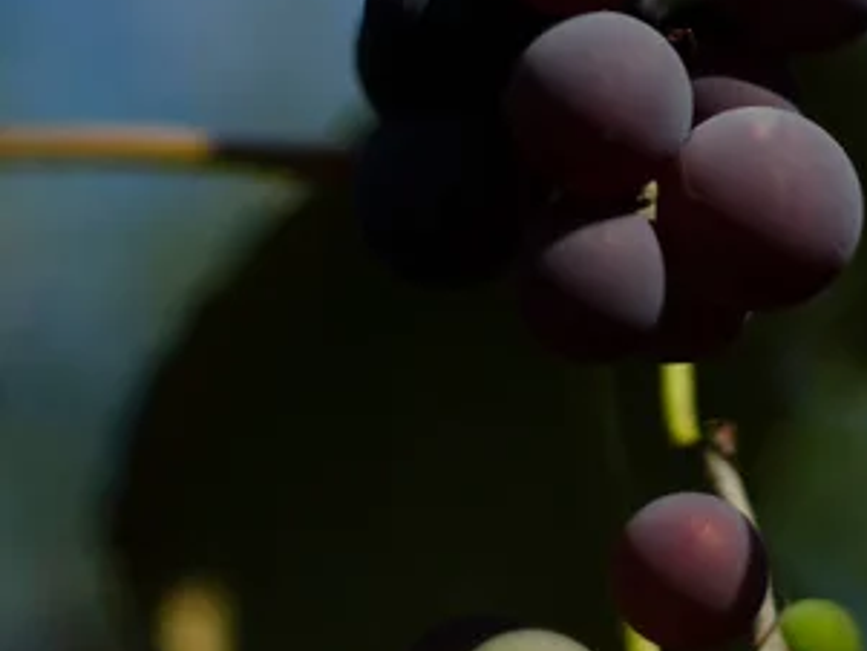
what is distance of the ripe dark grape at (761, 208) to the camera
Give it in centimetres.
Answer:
Roughly 21.9 centimetres.
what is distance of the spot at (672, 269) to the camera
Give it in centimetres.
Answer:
Roughly 22.6 centimetres.
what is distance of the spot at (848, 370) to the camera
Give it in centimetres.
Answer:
Roughly 31.4 centimetres.
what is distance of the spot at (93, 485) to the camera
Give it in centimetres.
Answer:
Roughly 31.9 centimetres.
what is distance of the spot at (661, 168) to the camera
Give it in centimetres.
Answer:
Roughly 22.5 centimetres.
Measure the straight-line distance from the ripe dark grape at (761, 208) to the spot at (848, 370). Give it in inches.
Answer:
Roughly 3.9 inches.
